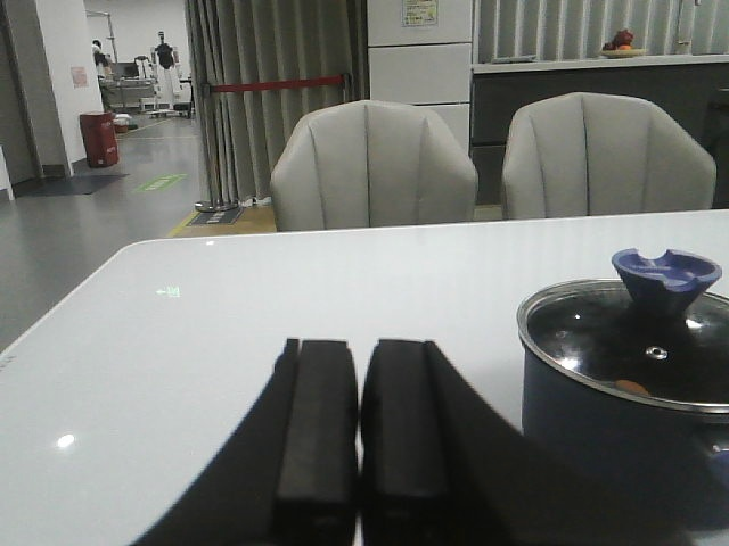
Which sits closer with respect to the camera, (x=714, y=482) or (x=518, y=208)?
(x=714, y=482)

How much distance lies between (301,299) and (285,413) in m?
0.583

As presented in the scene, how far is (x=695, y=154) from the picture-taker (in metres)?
1.268

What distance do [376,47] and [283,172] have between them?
1.949 m

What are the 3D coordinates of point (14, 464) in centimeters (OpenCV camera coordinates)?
(-25.3, 15.5, 40.8)

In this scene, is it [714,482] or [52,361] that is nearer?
[714,482]

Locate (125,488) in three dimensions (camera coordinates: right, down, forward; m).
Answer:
(-0.161, 0.161, 0.382)

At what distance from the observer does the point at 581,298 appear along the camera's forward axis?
41.8 cm

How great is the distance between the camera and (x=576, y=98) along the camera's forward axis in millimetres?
1384

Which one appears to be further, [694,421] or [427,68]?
[427,68]

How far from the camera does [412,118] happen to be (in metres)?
1.352

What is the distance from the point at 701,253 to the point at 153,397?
703mm

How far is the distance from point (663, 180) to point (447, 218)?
505 mm

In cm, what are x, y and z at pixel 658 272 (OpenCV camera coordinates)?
(18.5, 1.4, 35.8)

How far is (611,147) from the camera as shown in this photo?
53.20 inches

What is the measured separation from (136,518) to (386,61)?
2.891m

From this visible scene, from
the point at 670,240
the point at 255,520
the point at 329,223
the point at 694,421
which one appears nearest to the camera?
the point at 255,520

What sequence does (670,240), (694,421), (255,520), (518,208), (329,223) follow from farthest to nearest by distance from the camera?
(329,223) > (518,208) > (670,240) > (694,421) > (255,520)

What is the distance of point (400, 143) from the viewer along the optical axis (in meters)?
1.351

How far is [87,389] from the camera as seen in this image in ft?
1.628

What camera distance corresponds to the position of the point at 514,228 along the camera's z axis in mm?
892

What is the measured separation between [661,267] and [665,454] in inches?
4.70

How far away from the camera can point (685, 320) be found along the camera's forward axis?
0.350 m
